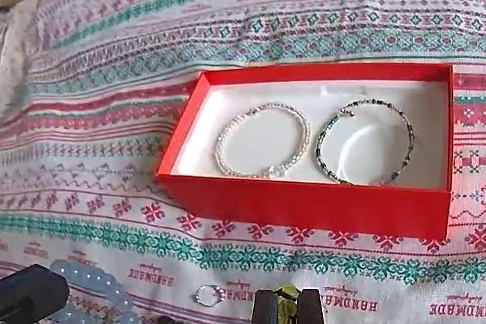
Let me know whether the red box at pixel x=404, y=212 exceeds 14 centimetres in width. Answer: No.
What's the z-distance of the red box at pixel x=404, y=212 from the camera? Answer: It's roughly 222 millimetres from the lens.
